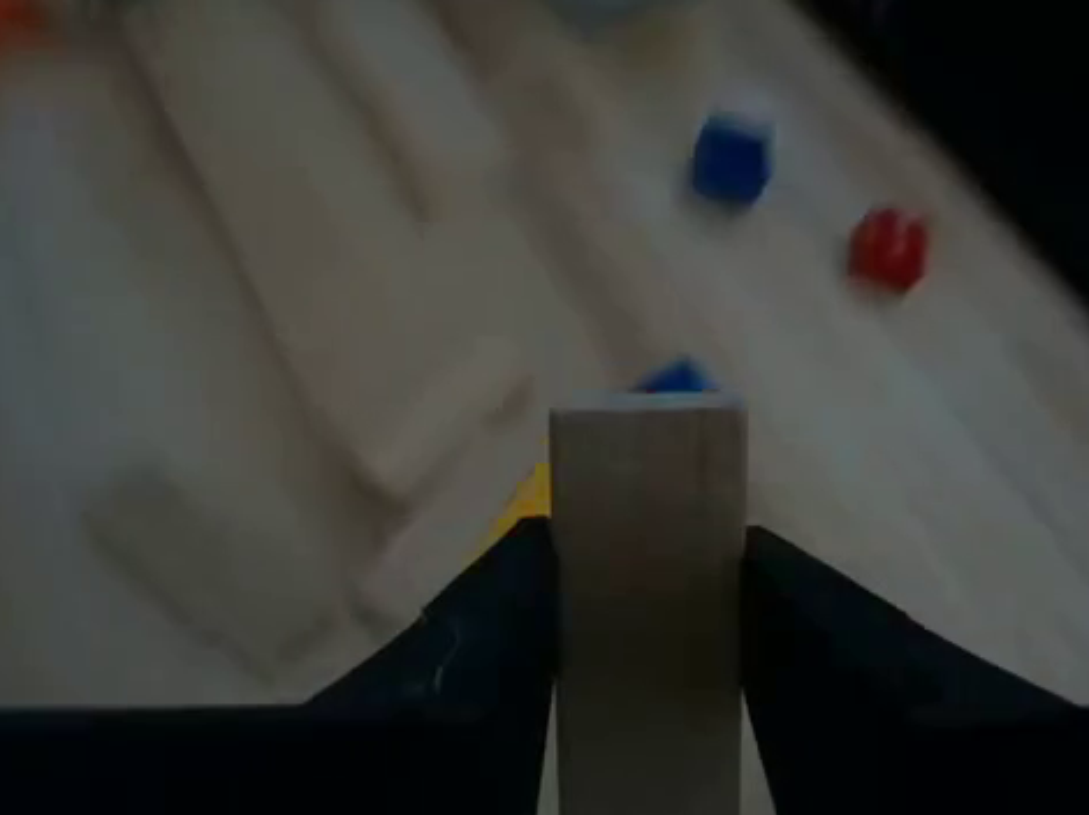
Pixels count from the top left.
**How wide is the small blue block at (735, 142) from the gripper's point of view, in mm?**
38

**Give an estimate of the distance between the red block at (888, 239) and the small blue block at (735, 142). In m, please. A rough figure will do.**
0.09

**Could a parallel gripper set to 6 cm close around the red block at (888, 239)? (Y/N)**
Y

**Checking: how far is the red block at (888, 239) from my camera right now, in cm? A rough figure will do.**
36

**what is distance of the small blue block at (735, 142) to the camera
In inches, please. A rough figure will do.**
14

